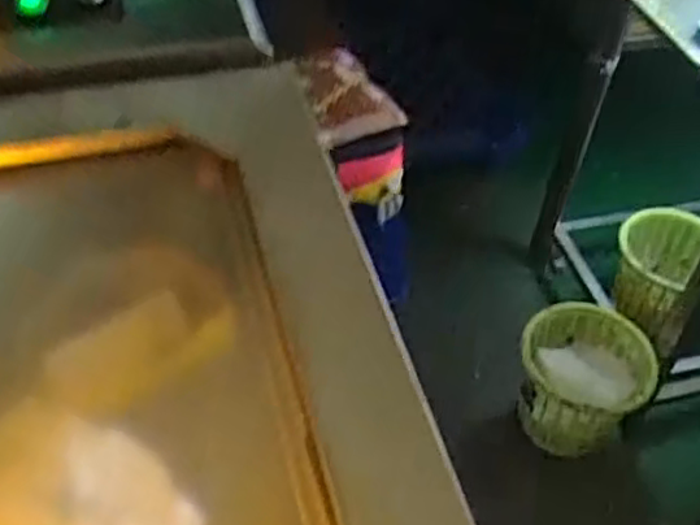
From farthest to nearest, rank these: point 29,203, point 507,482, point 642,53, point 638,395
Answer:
point 507,482 → point 642,53 → point 638,395 → point 29,203

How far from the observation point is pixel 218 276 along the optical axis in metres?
0.783

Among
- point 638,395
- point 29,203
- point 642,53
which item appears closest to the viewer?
point 29,203

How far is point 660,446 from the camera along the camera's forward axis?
168.6cm

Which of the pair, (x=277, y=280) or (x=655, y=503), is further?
(x=655, y=503)

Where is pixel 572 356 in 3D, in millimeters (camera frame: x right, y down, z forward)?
(452, 192, 1622)

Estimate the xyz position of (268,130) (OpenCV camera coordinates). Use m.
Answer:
(-0.072, -0.116, 0.707)

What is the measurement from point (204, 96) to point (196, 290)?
0.205 metres

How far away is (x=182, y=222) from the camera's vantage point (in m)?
0.727

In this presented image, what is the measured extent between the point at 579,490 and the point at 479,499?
0.722ft

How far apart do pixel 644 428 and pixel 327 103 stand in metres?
0.945

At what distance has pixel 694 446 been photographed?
5.505 feet

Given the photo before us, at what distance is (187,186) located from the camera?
0.691 m

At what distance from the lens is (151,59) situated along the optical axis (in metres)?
0.736

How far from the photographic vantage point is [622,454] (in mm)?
1699

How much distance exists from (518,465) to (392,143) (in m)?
0.756

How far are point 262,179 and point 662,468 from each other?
1331mm

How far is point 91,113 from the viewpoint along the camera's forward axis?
0.700 meters

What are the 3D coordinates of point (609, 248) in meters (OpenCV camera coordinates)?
(0.582, -0.031, 1.779)

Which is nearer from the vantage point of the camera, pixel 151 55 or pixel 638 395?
pixel 151 55

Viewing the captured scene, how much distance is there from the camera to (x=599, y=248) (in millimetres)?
1796

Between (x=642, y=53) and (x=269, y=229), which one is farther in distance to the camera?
(x=642, y=53)

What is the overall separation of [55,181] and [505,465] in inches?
51.89
